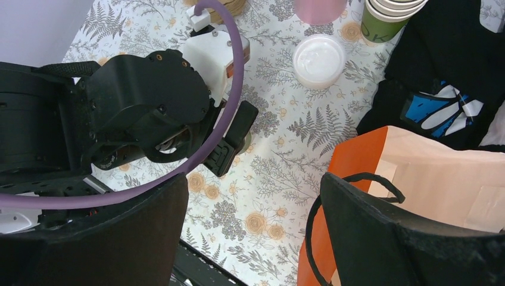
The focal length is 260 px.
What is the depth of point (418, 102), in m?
0.412
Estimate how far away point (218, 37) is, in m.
0.251
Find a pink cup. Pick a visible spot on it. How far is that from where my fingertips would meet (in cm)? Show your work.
Where the fingertips would meet: pixel (253, 177), depth ≈ 14.9 cm
Pink cup: pixel (318, 12), depth ≈ 47.3 cm
Ahead = object depth − fingertip depth = 47.3 − 14.9 = 32.4 cm
Right of the fingertips ≈ 11.8 cm
Down from the fingertips ≈ -26.5 cm
Total distance = √(ahead² + right² + down²) = √(32.4² + 11.8² + (-26.5)²) = 43.5 cm
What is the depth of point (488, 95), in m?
0.391
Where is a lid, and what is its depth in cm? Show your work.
Pixel: (320, 52)
Opposite edges: (319, 34), (319, 89)
Apparent size = 89 − 34 = 55 px
Real size ≈ 9.8 cm
Distance from the camera = focal length × real size ÷ apparent size = 260 × 9.8 ÷ 55 = 46.3 cm
